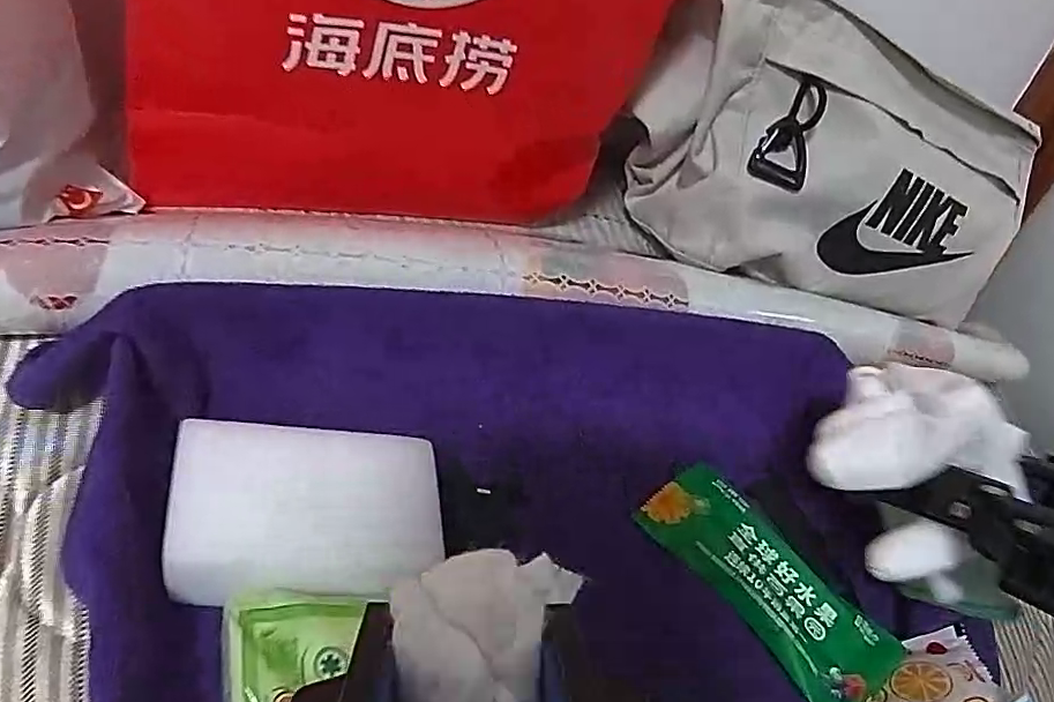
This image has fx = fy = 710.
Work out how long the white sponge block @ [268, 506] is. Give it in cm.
7.9cm.
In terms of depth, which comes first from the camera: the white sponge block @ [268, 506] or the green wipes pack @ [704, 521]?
The white sponge block.
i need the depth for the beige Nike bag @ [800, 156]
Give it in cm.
31.8cm.
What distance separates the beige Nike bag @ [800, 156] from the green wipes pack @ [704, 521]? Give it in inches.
8.0in.
